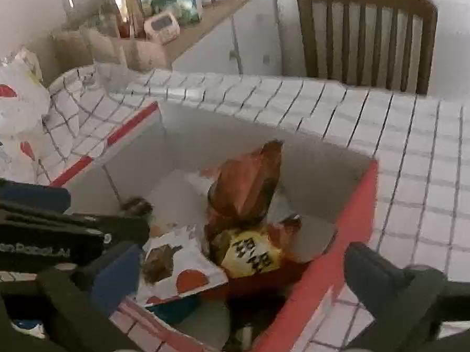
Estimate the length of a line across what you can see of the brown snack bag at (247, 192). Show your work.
Real span ≈ 5.3 cm
Endpoints: (215, 180), (270, 201)
Apparent span = √((270 - 215)² + (201 - 180)²) = 59 px
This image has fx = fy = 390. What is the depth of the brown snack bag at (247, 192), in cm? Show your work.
Distance from the camera = focal length × real span / apparent span = 390 × 5.3 / 59 = 35.0 cm
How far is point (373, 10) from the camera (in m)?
1.045
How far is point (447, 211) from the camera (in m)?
0.389
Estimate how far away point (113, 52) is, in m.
0.699
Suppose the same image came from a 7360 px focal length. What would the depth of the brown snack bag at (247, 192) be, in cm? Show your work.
Distance from the camera = focal length × real span / apparent span = 7360 × 5.3 / 59 = 661.2 cm
